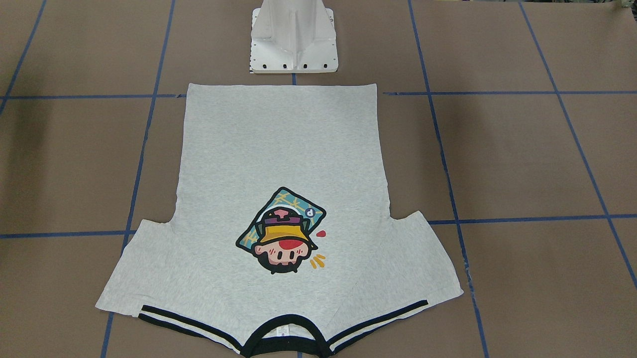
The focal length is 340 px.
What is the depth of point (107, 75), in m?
1.004
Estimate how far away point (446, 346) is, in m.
0.735
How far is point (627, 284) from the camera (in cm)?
81.0
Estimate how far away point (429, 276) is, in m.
0.792
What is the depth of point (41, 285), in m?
0.752
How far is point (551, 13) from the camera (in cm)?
119.5
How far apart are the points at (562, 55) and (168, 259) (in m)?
1.320
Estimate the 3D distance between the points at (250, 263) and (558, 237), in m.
0.756
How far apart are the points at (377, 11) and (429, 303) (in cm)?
93.2
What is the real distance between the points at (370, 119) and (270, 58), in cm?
35.5
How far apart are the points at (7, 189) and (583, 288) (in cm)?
140.1
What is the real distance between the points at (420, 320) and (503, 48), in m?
0.909
